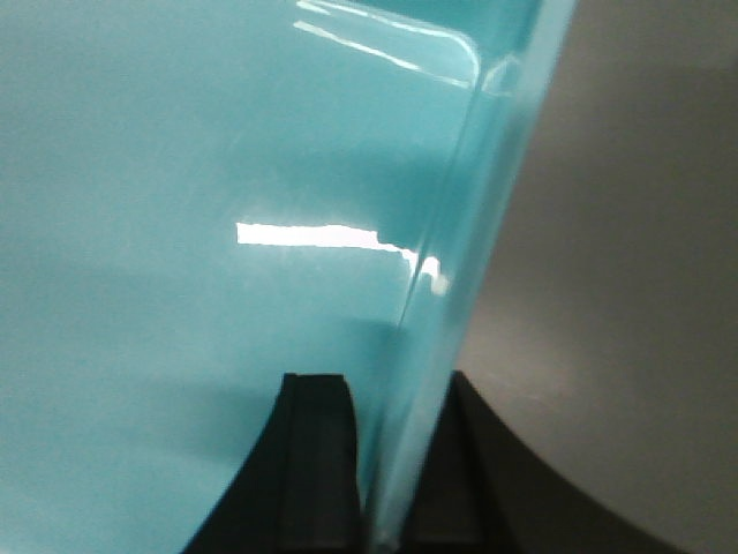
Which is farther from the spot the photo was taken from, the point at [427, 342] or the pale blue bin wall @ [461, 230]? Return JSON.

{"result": "pale blue bin wall @ [461, 230]"}

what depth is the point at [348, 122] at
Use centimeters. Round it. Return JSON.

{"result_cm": 17}

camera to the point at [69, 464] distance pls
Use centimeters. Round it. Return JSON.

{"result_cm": 17}

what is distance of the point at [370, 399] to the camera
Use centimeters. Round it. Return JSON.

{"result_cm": 17}

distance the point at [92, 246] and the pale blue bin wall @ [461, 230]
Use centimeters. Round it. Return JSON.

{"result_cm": 11}

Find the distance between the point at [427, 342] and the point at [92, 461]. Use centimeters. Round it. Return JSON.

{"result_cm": 11}

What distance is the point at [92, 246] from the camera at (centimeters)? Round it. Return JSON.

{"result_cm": 17}

